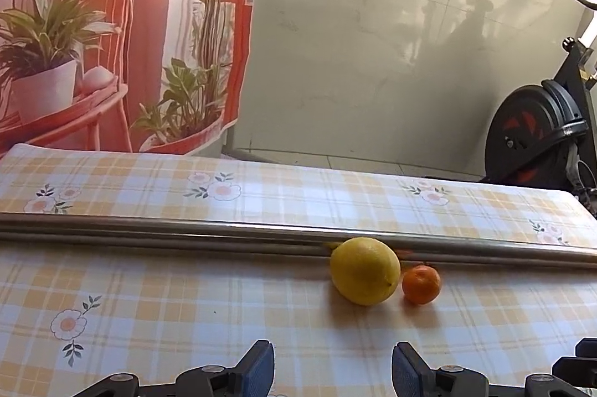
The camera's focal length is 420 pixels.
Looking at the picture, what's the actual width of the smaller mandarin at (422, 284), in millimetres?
roughly 37 millimetres
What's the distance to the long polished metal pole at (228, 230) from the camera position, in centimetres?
The long polished metal pole at (228, 230) sits about 36.2 centimetres away.
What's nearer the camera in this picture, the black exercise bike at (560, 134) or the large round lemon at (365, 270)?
Should be the large round lemon.
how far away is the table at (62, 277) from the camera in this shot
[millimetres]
About 307 millimetres.
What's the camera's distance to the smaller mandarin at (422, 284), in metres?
I'd say 0.361 metres.
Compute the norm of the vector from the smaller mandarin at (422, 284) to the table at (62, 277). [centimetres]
It's about 32.0 centimetres.
